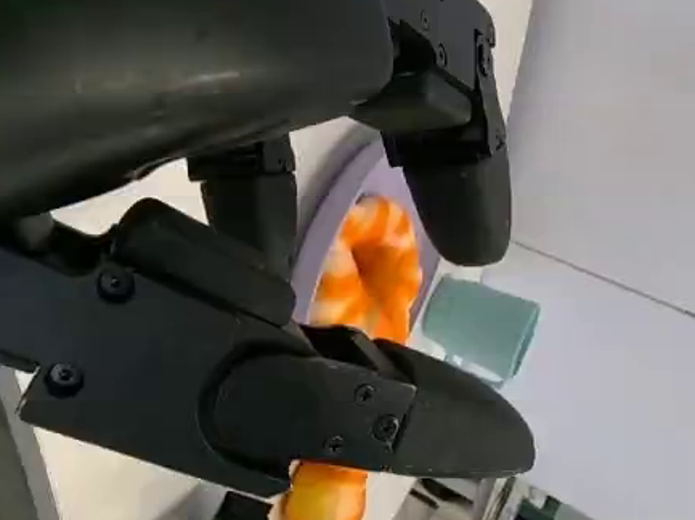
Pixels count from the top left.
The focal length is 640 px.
Find the distance between the surface at (130, 514) and the camera. I need it in centimeters. No need to be exact. Return JSON.
Answer:
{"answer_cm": 31}
Work out how far the surface at (536, 469) is from the camera's viewpoint. I need it in centimeters. No need to be exact. Return JSON.
Answer:
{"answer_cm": 86}
Tell me the distance from the viewpoint to the surface at (636, 186). I need it in centimeters. No need to be exact. Return JSON.
Answer:
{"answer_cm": 60}
Is the surface at (533, 71) in front of the surface at (493, 506), as seen from the camera? Return JSON.
Answer:
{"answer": true}
The surface at (620, 475) is it farther from camera than the surface at (548, 117)? Return JSON.
Answer:
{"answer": true}
